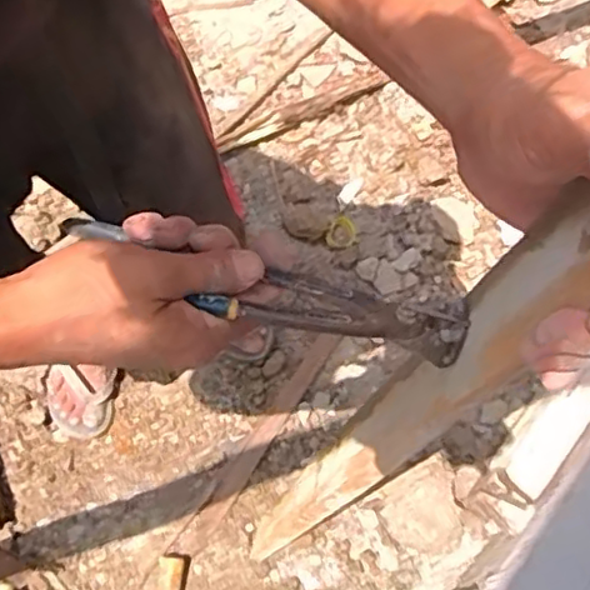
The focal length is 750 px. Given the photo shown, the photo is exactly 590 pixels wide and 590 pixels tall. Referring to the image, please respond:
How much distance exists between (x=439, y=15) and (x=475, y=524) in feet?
3.00

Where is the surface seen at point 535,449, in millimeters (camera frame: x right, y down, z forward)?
(319, 205, 1004)

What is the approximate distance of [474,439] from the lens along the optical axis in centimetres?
112.6

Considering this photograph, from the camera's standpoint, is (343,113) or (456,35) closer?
(456,35)

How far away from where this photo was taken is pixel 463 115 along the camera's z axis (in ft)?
1.00

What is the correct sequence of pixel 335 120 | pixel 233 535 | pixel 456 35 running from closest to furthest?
pixel 456 35
pixel 233 535
pixel 335 120

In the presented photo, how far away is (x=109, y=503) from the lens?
3.699ft

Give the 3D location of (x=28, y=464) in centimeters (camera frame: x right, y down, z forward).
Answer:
(-41.3, 26.1, 114.5)

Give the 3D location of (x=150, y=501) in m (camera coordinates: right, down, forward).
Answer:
(-0.225, 0.321, 1.158)

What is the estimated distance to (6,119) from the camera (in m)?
0.55

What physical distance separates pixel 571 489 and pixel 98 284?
0.81 meters

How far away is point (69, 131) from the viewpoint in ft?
1.91

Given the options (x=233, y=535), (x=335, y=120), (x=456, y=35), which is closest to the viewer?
(x=456, y=35)

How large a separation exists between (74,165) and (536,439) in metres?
0.71

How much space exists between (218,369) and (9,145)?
66.1 centimetres

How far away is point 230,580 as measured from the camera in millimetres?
1085

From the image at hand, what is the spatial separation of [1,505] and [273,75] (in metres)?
0.88

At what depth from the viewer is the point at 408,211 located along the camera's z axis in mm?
1300

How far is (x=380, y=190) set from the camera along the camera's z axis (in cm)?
132.1

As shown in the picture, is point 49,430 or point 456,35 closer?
point 456,35

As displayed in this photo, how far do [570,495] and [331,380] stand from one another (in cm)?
39.4

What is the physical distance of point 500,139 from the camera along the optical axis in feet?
0.92
